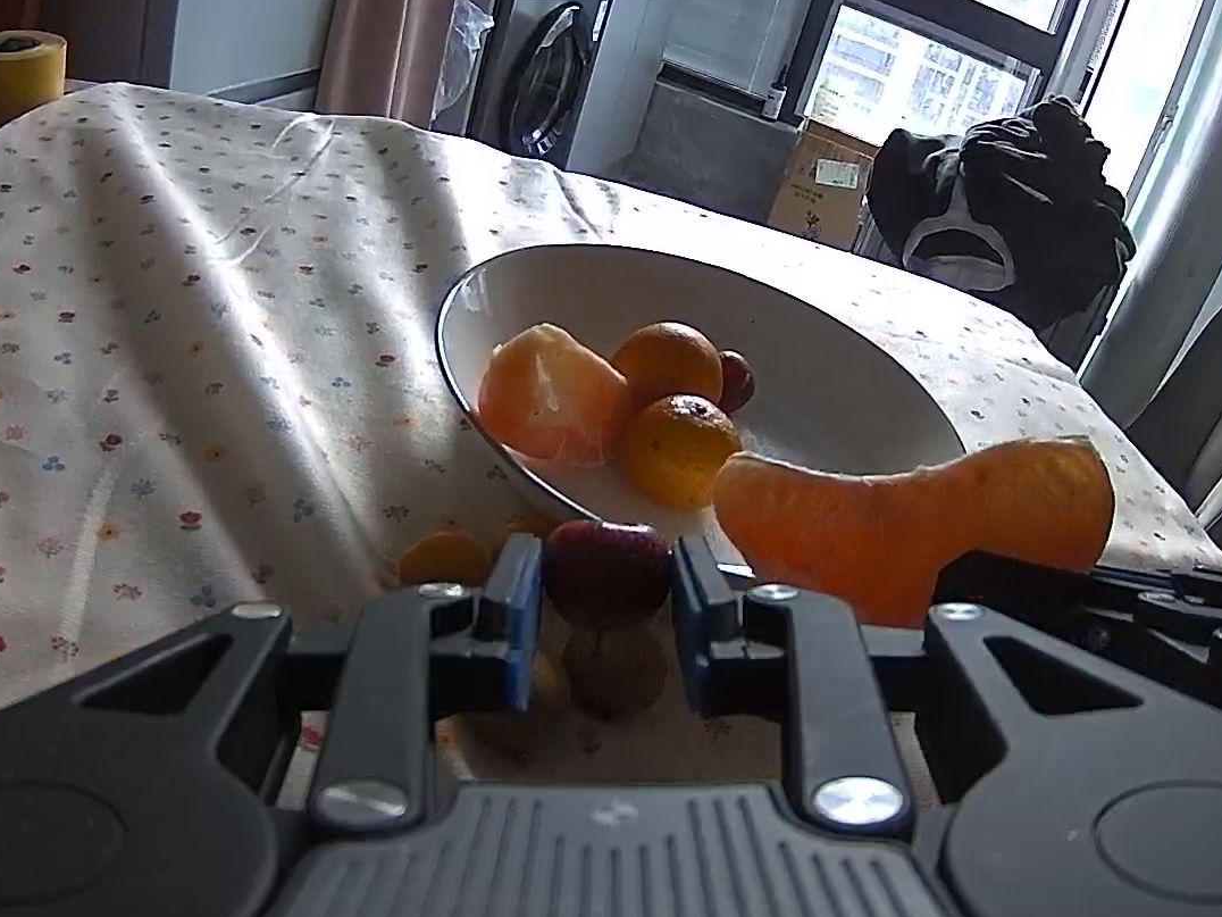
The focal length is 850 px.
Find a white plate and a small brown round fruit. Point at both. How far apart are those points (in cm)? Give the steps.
White plate: pixel (837, 408), depth ≈ 35.2 cm
Small brown round fruit: pixel (604, 572), depth ≈ 13.0 cm
Offset in the image plane ≈ 9.9 cm
Depth offset = 35.2 − 13.0 = 22.2 cm
Total distance = √(offset in the image plane² + depth offset²) = √(9.9² + 22.2²) = 24.3 cm
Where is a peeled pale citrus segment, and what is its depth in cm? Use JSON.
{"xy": [547, 398], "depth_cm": 24.3}
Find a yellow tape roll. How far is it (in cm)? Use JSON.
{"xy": [5, 75], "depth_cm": 38.5}
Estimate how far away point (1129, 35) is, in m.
1.76
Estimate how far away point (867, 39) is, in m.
2.63
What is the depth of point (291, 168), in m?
0.45
